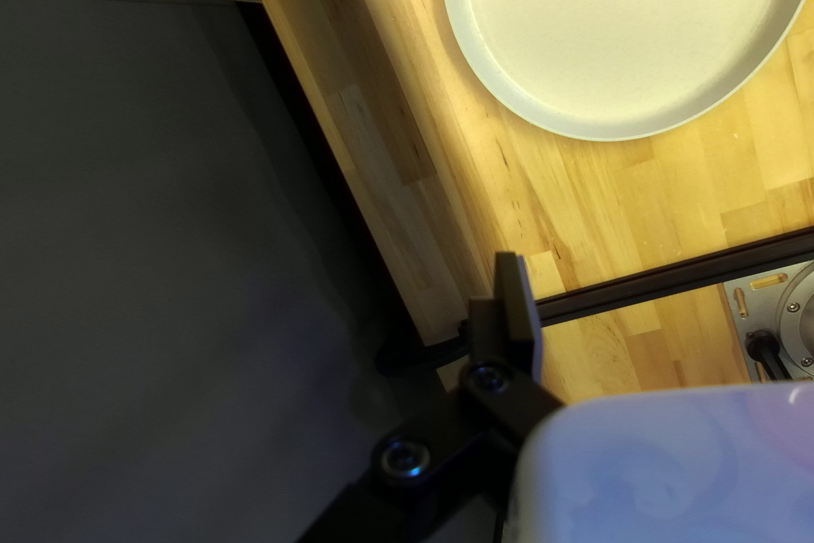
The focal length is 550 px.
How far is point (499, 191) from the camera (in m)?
0.479
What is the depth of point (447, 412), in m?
0.102
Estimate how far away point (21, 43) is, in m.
0.368
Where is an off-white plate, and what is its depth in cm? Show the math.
Location: (609, 59)
Edges: (468, 61), (763, 61)
Apparent span = 763 - 468 = 295 px
True span ≈ 21.4 cm
Distance = focal length · true span / apparent span = 550 · 21.4 / 295 = 39.9 cm
